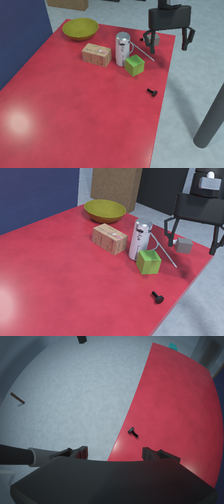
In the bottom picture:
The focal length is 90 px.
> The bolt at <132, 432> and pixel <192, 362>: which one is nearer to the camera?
the bolt at <132, 432>
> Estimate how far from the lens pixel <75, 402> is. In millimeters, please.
1172 millimeters
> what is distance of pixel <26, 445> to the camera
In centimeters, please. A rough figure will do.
101 centimeters
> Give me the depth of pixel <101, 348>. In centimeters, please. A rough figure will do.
167 centimeters
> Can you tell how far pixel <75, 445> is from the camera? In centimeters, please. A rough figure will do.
97 centimeters
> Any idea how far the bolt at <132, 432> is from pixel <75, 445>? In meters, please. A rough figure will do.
0.87 meters
